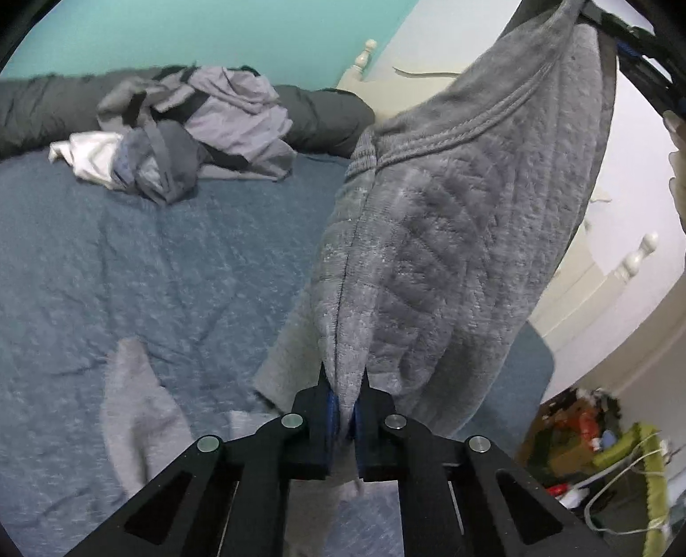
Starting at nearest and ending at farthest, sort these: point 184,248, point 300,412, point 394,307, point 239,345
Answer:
point 300,412
point 394,307
point 239,345
point 184,248

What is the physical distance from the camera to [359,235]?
0.318 feet

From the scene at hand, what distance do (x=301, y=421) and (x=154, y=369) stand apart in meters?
0.277

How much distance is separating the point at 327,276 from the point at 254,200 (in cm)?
55.2

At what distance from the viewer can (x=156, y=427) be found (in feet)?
0.670

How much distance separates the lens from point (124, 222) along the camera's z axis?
35.7cm

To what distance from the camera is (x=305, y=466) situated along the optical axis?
6.0 cm

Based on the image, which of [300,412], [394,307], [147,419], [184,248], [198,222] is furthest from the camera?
[198,222]

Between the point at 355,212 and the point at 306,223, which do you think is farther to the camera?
the point at 306,223

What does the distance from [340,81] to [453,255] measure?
1.421 m

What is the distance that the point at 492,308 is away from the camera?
124 millimetres

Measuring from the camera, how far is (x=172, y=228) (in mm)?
408

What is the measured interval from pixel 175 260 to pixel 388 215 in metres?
0.386

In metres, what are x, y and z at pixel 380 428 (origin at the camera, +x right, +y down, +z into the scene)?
(0.011, 0.044, 0.072)

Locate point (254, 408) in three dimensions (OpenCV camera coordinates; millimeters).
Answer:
(-106, 153, 286)

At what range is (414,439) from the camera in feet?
0.212

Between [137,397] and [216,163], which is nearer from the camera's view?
[137,397]

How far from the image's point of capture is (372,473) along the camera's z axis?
6.0cm

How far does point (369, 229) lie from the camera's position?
0.096 meters

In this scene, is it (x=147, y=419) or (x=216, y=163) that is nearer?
(x=147, y=419)

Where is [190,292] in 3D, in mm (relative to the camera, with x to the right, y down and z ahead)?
(-216, 17, 345)

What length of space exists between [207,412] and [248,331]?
13.0cm

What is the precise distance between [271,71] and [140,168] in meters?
0.887
